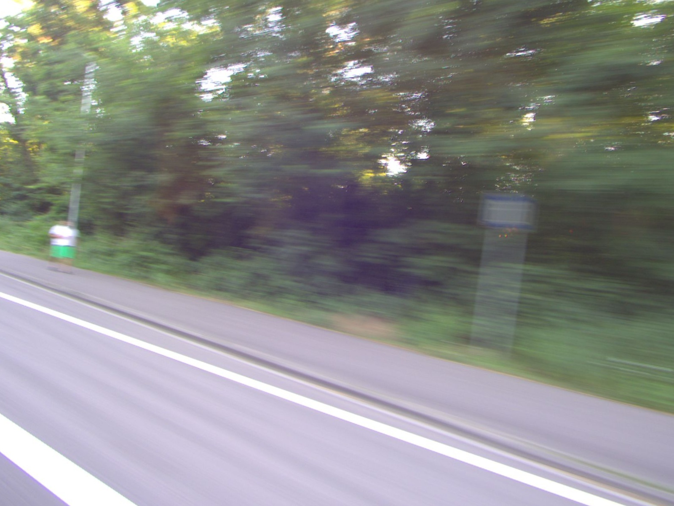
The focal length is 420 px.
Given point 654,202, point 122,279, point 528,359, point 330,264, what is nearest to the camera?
point 654,202

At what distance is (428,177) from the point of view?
8559 mm

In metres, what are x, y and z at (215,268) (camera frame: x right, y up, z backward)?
(-3.91, -0.49, -13.17)

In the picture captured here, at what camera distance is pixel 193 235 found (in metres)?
15.4

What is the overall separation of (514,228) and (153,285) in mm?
10671

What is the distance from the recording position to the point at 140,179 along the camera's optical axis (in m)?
14.9

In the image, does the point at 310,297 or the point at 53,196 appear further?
the point at 53,196

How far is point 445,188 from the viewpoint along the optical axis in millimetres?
10324

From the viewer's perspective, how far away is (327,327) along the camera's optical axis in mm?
9345

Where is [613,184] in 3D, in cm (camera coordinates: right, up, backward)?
(448, 106, -697)

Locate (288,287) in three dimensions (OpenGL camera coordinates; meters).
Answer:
(-1.31, -0.88, -11.00)

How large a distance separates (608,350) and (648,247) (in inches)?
76.6

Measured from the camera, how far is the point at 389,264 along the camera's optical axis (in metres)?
10.7

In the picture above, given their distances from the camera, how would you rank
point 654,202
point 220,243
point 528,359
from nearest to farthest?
point 654,202 → point 528,359 → point 220,243

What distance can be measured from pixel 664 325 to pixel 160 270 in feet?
44.6

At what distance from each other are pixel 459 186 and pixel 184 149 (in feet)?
26.3

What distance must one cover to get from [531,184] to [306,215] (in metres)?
7.42

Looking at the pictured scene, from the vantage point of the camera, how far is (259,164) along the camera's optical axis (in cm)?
963

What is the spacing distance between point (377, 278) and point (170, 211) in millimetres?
8337

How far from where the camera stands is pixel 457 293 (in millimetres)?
9397

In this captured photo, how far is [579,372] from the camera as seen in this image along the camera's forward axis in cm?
668

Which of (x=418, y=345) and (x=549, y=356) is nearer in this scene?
(x=549, y=356)

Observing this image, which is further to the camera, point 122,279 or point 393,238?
point 122,279
